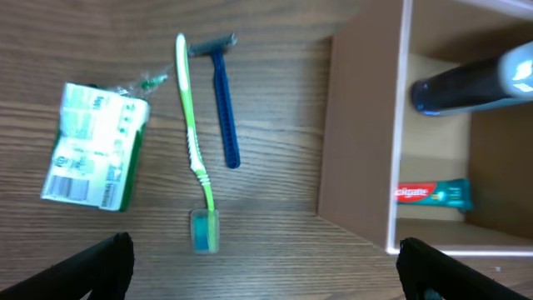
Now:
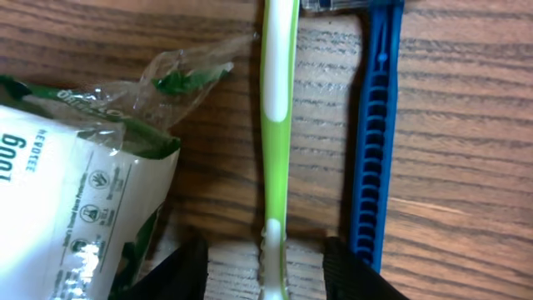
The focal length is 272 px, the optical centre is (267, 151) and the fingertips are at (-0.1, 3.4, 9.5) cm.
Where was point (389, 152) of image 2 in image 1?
[228, 98]
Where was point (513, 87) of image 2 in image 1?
[272, 73]
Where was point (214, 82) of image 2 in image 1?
[161, 82]
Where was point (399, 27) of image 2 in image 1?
[222, 57]
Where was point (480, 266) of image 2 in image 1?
[284, 145]
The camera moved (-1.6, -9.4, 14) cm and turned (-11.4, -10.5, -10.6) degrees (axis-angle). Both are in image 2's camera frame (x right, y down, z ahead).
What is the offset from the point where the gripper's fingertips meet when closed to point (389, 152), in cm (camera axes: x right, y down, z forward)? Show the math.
Same point in image 1: (228, 98)
Lens distortion: small
Without the rotation = (228, 98) rotated by (11.4, 10.5, 10.6) degrees = (293, 37)
Disparity in y = 37 - 152 = -115 px
Pixels from centre = 37 - 151 = -114 px
Depth = (focal length * move down - pixels from centre * move ahead) / disparity = (272 * (-9.4) - (-114) * 14) / (-115) = (-2556.8 - (-1596)) / (-115) = -960.8 / (-115) = 8.4 cm
Right of the camera = (x - centre x) * depth / focal length = (389 - 267) * 8.4 / 272 = 3.8 cm
Down from the camera = (y - centre y) * depth / focal length = (152 - 151) * 8.4 / 272 = 0.0 cm
Offset = (right, down, depth) - fingertips = (3.8, 0.0, 8.4) - (-0.1, 3.4, 9.5) = (3.9, -3.4, -1.1) cm
Would the fingertips close on that exact spot? no
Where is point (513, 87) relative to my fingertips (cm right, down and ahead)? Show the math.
Same point in image 1: (272, 73)
Lens distortion: small
Without the rotation = (272, 73) rotated by (11.4, 10.5, 10.6) degrees = (346, 15)
Disparity in x = 346 - 513 = -167 px
Pixels from centre = 346 - 267 = 79 px
Depth = (focal length * move right - pixels from centre * move ahead) / disparity = (272 * (-1.6) - 79 * 14) / (-167) = (-435.2 - 1106) / (-167) = -1541.2 / (-167) = 9.2 cm
Right of the camera ~ 8.5 cm
Down from the camera ~ -2.2 cm
Offset = (right, down, depth) - fingertips = (8.5, -2.2, 9.2) - (-0.1, 3.4, 9.5) = (8.6, -5.6, -0.3) cm
Would the fingertips close on that exact spot? no
